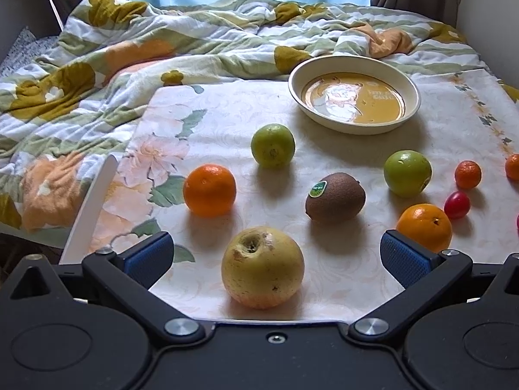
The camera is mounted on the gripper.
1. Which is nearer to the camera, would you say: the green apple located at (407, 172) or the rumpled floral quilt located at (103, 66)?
the green apple
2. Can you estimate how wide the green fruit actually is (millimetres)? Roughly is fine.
about 50mm
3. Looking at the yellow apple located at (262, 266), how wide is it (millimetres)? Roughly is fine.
about 67mm
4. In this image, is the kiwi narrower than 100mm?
yes
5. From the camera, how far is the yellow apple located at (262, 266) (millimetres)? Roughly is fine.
about 234mm
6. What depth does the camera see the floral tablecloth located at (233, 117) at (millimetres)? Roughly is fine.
about 456mm
